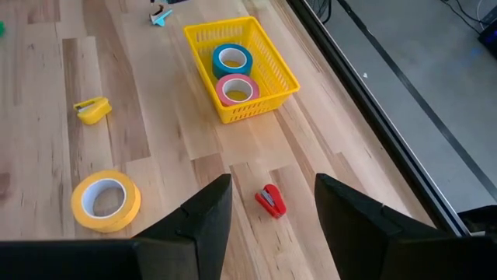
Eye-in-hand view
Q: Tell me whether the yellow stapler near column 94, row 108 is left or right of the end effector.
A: Confirmed: left.
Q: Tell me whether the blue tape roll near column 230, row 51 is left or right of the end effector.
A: Confirmed: left.
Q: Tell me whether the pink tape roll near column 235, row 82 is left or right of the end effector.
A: Confirmed: left.
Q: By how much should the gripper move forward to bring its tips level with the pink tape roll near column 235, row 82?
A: 26.8 centimetres along the approach axis.
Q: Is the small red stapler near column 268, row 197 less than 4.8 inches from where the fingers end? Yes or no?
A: no
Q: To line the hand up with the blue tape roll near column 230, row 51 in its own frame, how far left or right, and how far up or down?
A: You'd move 4.4 centimetres left and 4.8 centimetres up.
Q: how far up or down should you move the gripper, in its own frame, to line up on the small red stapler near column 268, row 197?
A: You'd move 11.2 centimetres down.
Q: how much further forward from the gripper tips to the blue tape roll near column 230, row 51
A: I'd say 30.5 centimetres.
